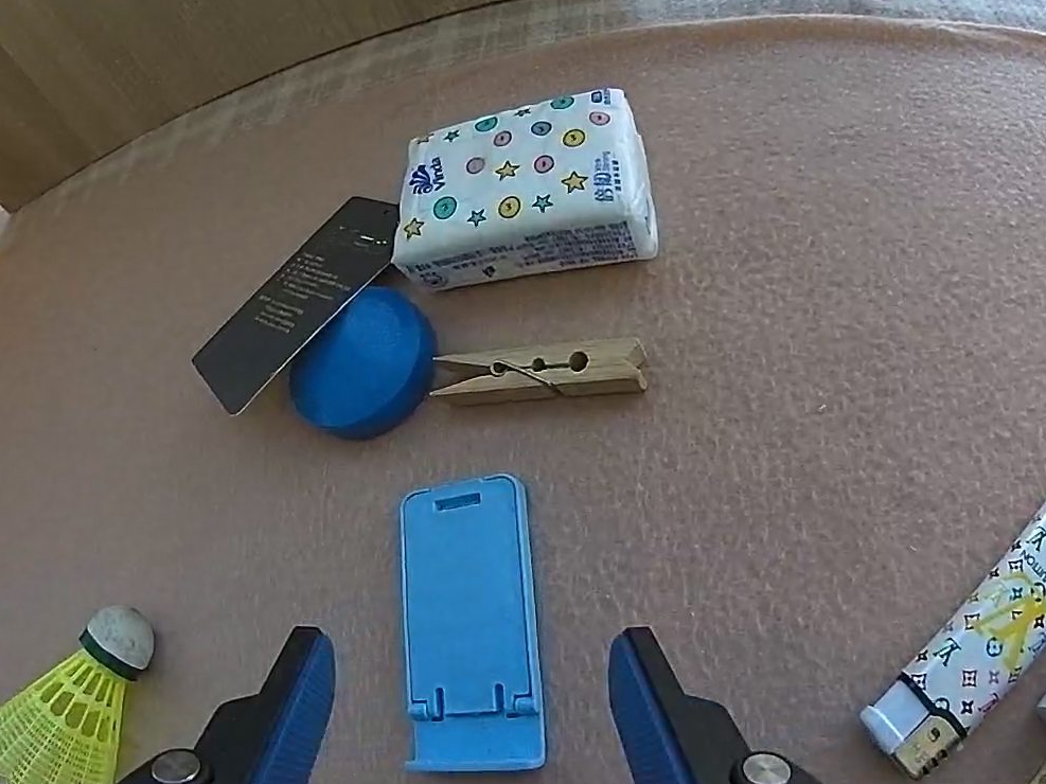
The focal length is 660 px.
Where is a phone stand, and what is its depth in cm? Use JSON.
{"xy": [470, 625], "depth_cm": 16.8}
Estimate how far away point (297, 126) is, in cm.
28.3
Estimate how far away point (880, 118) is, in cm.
15.9
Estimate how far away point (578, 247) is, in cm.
17.7
